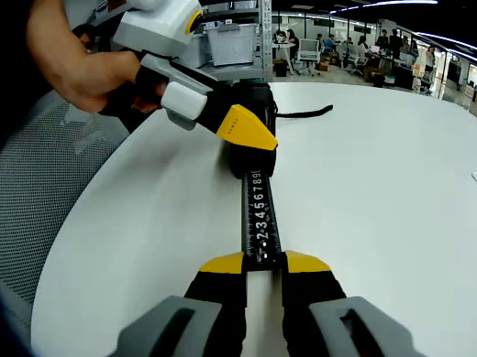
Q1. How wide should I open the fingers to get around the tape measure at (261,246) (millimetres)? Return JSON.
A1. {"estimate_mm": 24}

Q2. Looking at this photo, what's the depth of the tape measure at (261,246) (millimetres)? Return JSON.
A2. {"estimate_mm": 118}

